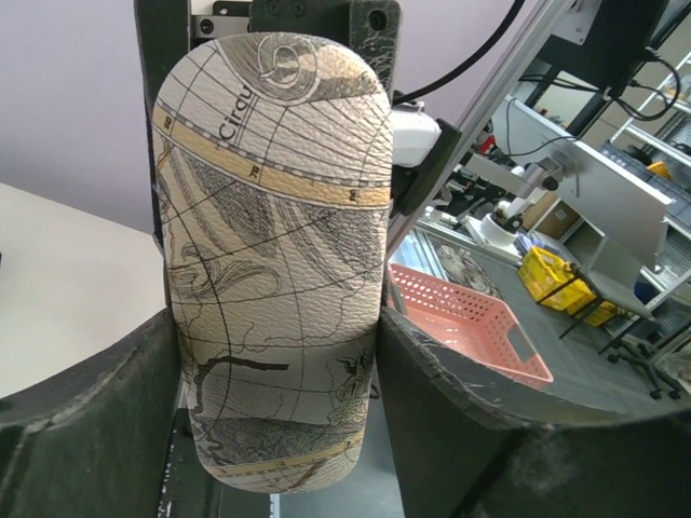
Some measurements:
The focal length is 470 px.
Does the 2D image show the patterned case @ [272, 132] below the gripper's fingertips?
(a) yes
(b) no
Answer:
(b)
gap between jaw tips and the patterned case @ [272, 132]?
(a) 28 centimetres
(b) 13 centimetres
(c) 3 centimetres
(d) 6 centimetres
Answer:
(d)
